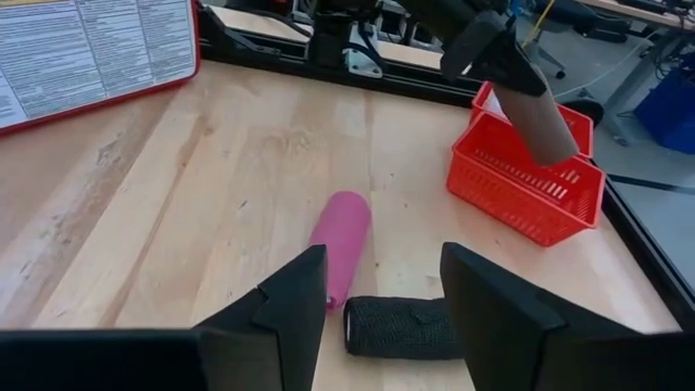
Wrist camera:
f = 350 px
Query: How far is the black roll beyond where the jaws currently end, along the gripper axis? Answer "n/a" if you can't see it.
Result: about 10.1 cm
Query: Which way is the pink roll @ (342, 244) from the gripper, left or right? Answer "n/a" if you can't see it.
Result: left
